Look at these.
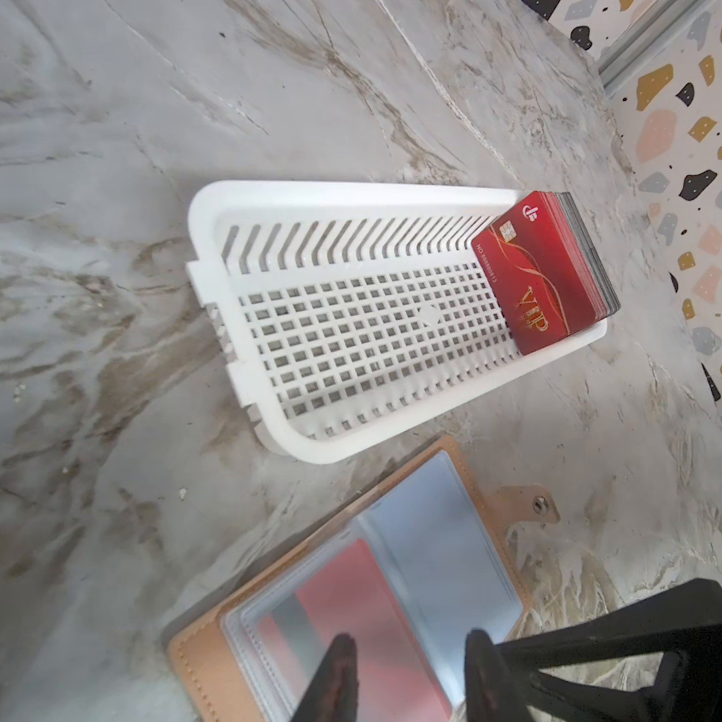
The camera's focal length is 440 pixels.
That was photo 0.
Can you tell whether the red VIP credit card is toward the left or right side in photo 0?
Right
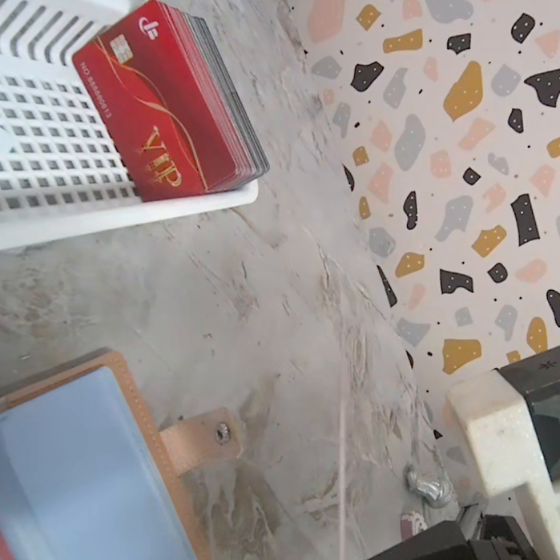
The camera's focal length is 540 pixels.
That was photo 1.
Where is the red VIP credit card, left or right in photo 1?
Left
